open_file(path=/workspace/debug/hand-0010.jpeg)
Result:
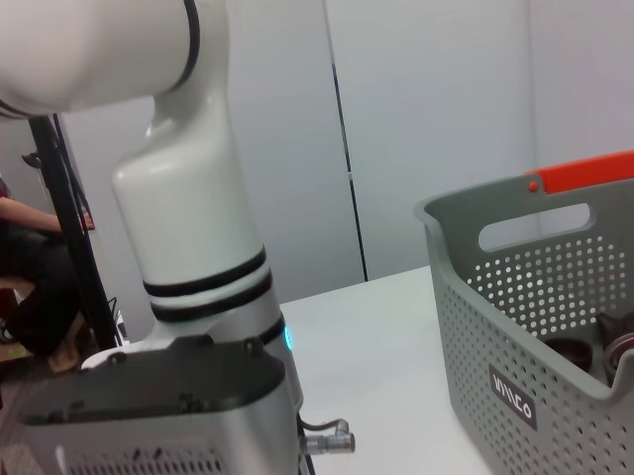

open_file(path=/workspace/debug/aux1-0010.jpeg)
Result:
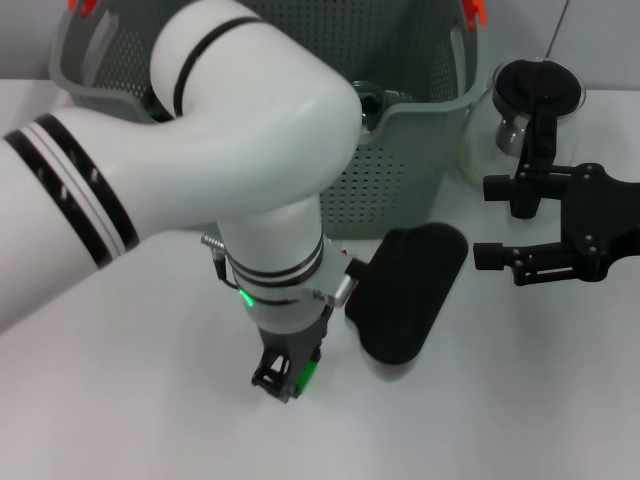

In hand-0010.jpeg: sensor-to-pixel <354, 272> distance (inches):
38.7
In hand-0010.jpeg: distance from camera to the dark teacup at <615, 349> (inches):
17.3
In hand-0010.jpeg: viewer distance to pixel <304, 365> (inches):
26.4
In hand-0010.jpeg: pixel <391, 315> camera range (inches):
29.4
